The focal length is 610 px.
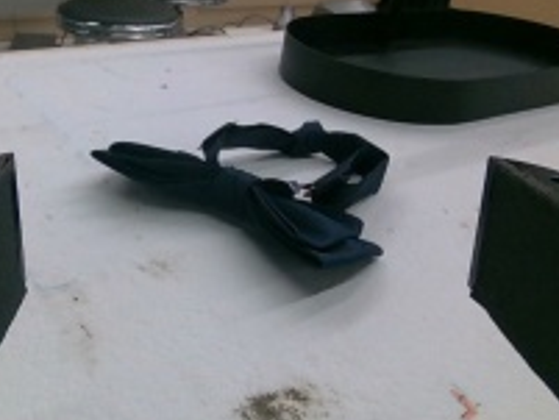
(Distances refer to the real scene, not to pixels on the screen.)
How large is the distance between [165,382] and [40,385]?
0.035m

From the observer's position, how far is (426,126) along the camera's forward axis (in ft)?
1.284

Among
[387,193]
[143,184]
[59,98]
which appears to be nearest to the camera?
[143,184]

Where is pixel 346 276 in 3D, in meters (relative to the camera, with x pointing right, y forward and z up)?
(0.024, 0.236, -0.025)

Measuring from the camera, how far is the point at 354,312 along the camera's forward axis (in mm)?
218

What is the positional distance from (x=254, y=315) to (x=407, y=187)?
0.134 metres

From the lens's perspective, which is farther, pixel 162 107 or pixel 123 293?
pixel 162 107

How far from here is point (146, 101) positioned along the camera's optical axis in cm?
36.2

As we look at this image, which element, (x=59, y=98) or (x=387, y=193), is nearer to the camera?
(x=387, y=193)

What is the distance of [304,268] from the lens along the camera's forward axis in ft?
0.775

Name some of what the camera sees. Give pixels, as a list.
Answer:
- dark bow tie [268, 193]

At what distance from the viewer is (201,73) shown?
422mm

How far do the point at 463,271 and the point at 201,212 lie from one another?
0.107 metres

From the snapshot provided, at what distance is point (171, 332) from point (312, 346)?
0.045 m

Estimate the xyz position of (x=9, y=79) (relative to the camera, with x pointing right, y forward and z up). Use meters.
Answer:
(-0.172, 0.360, 0.083)

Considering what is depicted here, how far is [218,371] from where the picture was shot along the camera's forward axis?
0.599ft

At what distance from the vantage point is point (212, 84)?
405mm

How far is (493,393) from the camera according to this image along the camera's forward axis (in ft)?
0.645
